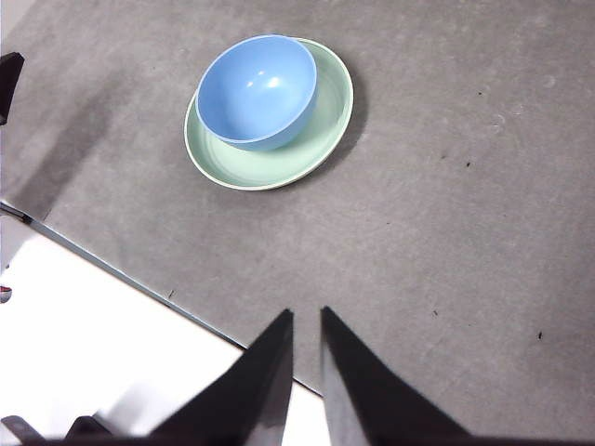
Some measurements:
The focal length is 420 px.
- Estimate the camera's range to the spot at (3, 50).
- 681 millimetres.
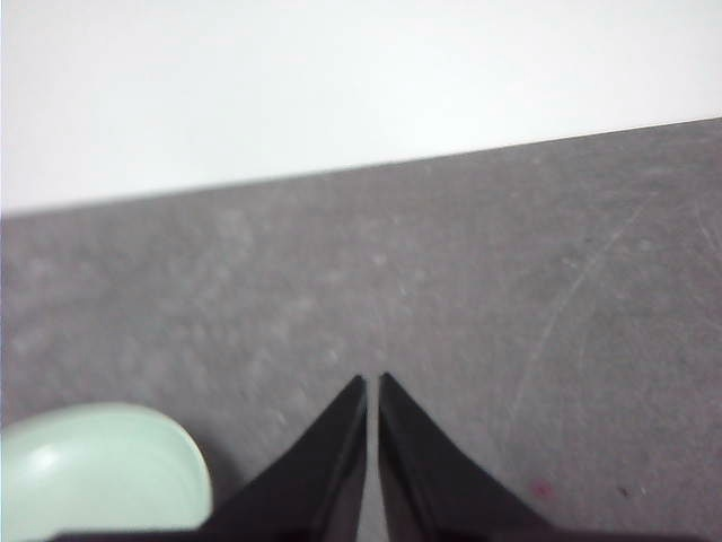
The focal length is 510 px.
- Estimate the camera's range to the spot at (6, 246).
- 667 millimetres.
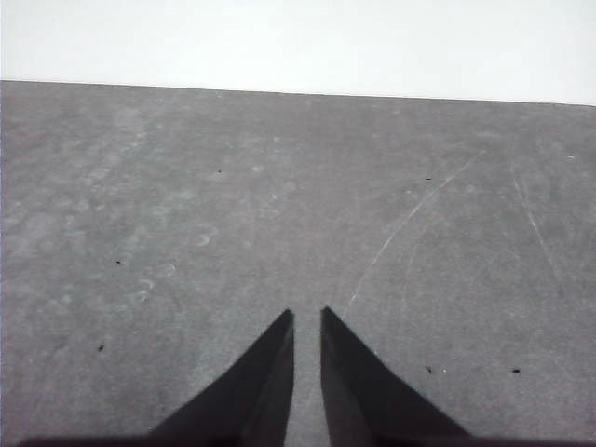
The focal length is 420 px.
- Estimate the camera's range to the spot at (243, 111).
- 615 millimetres.
